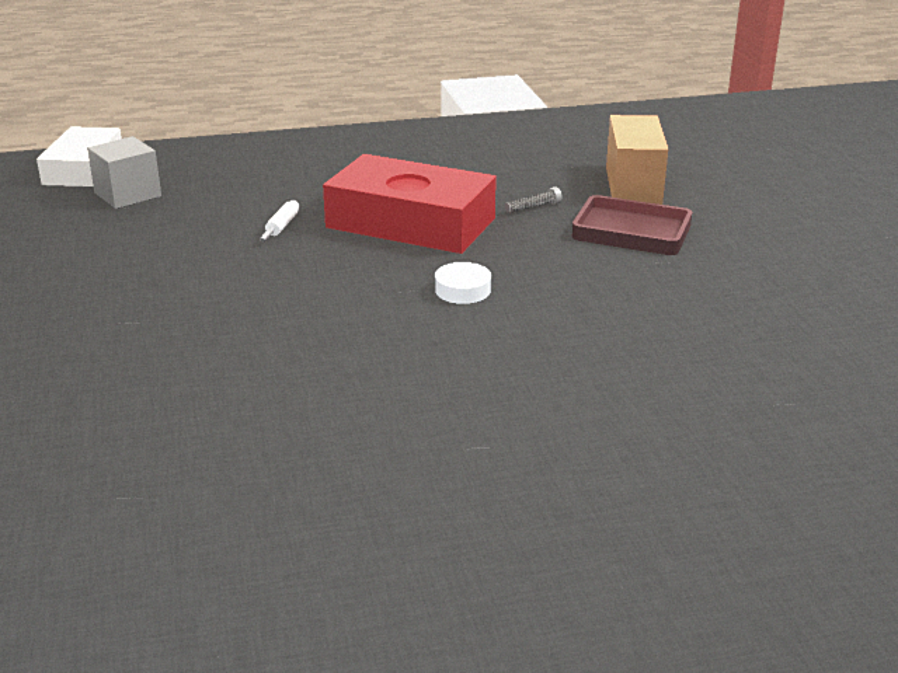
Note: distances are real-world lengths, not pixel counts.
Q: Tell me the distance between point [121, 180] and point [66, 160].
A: 6.2 cm
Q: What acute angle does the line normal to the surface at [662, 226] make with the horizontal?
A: 90 degrees
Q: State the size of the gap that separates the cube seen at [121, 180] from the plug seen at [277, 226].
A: 10.2 cm
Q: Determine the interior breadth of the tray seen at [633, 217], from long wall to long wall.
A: 5.0 cm
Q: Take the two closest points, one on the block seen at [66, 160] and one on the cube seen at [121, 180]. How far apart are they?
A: 1.0 cm
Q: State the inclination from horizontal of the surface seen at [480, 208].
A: 90 degrees
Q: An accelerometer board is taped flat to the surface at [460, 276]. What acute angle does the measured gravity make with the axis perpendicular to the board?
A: 0 degrees
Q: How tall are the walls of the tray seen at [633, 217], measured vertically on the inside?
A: 0.8 cm
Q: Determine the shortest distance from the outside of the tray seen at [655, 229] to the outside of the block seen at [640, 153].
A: 1.3 cm
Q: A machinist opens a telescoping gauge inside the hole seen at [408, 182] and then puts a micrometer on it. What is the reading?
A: 3.1 cm
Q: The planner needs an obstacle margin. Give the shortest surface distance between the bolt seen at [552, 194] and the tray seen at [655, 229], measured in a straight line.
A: 2.1 cm
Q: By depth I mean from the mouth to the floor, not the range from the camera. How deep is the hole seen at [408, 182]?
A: 0.4 cm
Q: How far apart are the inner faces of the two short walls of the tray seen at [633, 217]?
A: 6.9 cm
